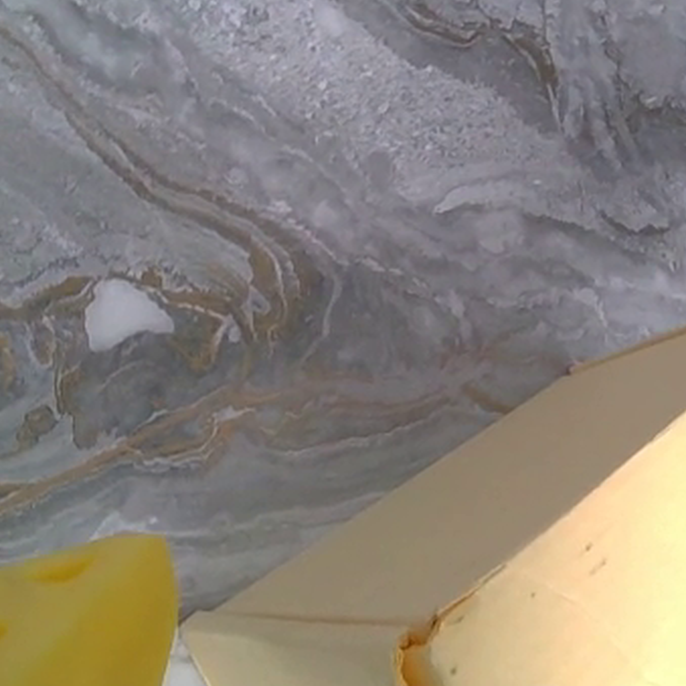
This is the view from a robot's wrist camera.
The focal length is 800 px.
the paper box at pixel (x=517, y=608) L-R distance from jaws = 0.4 in to the right
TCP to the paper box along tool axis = 0.7 in
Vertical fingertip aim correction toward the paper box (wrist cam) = down
